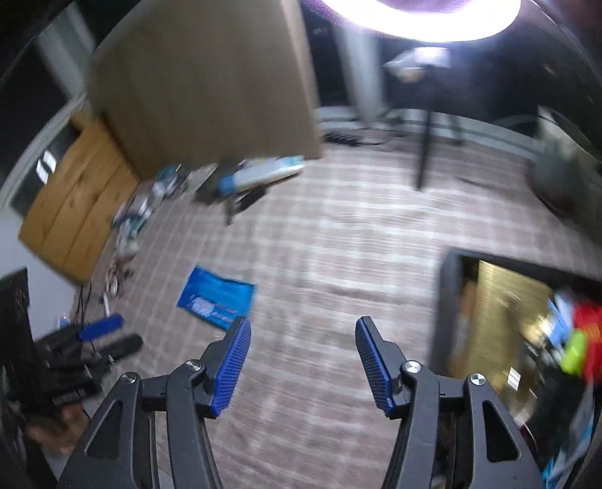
I need to know: is the black container near (446, 301) over 10 cm from the camera? (yes/no) yes
I need to know: is the brown box near (211, 83) over 74 cm from the camera? (yes/no) no
I need to know: is the spot at pixel (190, 82) over 20 cm from the camera? (yes/no) yes
I need to know: is the spot at pixel (334, 128) over 20 cm from the camera? (yes/no) yes
I need to know: is the spot at pixel (418, 140) over 10 cm from the camera? (yes/no) yes
